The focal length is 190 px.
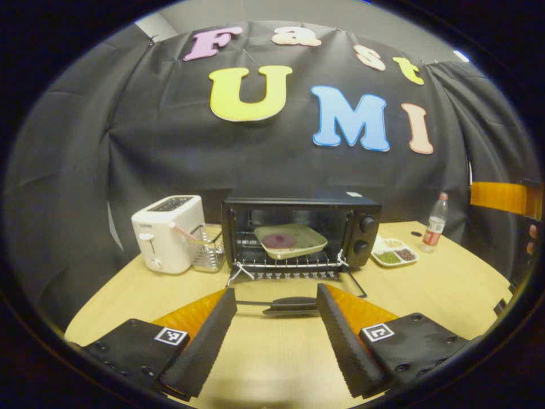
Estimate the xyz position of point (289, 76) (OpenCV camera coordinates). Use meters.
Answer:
(0.071, -0.579, 0.550)

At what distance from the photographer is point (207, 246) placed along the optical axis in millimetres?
385

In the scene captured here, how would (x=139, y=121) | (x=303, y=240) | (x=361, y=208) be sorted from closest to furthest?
1. (x=361, y=208)
2. (x=303, y=240)
3. (x=139, y=121)

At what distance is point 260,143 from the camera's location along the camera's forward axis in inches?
23.63

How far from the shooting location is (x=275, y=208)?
33.4cm

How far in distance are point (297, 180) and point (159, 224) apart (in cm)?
46.9

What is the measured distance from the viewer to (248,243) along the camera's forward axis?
0.47 m

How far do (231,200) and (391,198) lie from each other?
2.105 ft

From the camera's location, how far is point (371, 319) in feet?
0.23

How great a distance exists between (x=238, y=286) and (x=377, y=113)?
2.743ft

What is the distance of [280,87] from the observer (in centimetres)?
55.6

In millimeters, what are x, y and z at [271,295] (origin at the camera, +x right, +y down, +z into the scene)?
(-2, 198, 309)

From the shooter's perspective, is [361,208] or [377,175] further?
[377,175]

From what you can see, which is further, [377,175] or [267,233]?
[377,175]

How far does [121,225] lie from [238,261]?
712mm

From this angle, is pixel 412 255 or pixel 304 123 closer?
pixel 412 255

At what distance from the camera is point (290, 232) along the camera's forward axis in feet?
1.45

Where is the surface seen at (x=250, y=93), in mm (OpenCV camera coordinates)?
(-84, -482, 569)

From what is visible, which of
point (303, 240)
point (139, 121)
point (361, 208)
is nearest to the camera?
point (361, 208)

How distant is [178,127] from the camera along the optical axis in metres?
0.57

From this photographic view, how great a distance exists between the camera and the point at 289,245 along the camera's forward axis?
1.240 ft

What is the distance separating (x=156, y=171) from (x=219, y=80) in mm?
489

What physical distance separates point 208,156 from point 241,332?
0.60 meters
